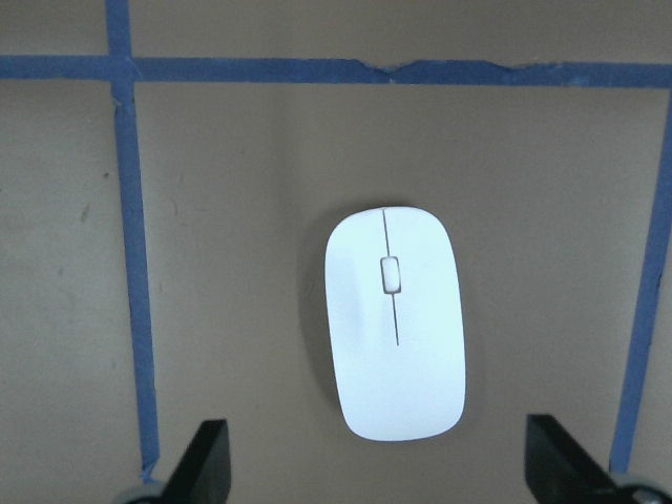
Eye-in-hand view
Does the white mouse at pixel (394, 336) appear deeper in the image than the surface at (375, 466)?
no
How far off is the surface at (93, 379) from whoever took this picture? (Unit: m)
0.247 m from the camera.
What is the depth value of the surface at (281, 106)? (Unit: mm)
Approximately 213 mm.
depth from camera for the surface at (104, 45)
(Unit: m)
Approximately 0.210 m.
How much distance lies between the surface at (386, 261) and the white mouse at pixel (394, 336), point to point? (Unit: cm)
Somewhere around 3.3 cm.
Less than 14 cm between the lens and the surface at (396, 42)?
no
